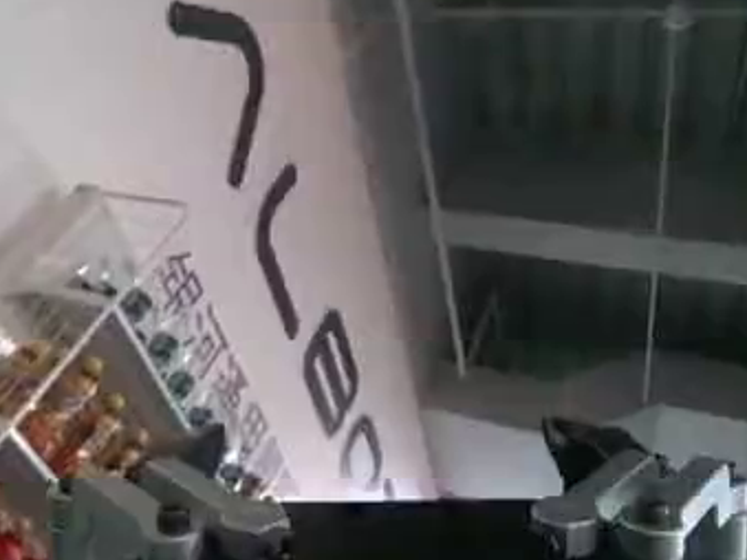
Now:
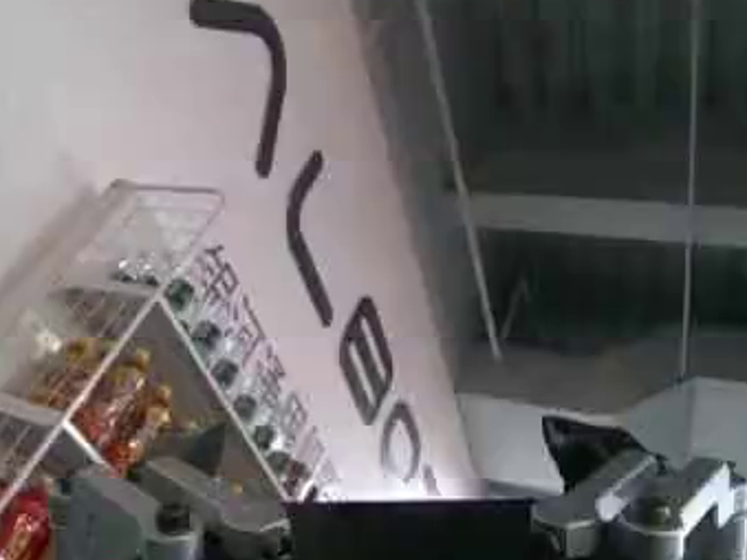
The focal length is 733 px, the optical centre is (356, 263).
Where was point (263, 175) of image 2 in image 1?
[234, 185]
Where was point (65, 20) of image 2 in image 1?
[37, 24]
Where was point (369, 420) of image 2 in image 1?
[330, 433]
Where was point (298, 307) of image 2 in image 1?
[264, 318]
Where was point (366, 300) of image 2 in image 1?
[334, 314]
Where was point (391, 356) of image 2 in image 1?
[356, 370]
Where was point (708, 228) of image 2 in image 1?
[676, 259]
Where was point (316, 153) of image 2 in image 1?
[290, 166]
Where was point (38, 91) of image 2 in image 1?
[6, 93]
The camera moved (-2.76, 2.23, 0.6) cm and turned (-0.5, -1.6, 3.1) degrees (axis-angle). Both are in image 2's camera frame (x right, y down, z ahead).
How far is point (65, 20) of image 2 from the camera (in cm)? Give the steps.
Match in image 1: (37, 24)
Lens distortion: small
Corrected for the turn = (37, 24) rotated by (0.5, 1.6, -3.1) degrees = (48, 37)
Disparity in x = 48 - 65 = -17 px
Pixels from centre = 48 - 356 = -308 px
Depth = (focal length * move right - pixels from centre * move ahead) / disparity = (733 * (-2.76) - (-308) * 0.6) / (-17) = (-2023.08 - (-184.8)) / (-17) = -1838.28 / (-17) = 108.1 cm
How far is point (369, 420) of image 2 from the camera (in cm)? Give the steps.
Match in image 1: (330, 433)
Lens distortion: small
Corrected for the turn = (330, 433) rotated by (0.5, 1.6, -3.1) degrees = (360, 427)
Disparity in x = 360 - 369 = -9 px, too small to triangulate
Estimated depth: about 211.9 cm
